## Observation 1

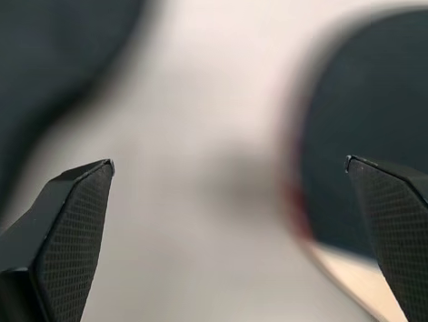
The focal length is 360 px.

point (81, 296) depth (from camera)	3 inches
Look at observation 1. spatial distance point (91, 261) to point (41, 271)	1 inch
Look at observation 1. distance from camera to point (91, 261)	3 inches
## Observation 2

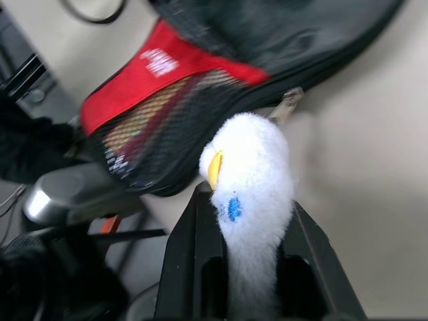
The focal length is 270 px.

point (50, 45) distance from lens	12 inches
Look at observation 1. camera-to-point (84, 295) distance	3 inches
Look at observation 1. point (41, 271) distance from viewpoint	2 inches
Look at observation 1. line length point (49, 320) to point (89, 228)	1 inch
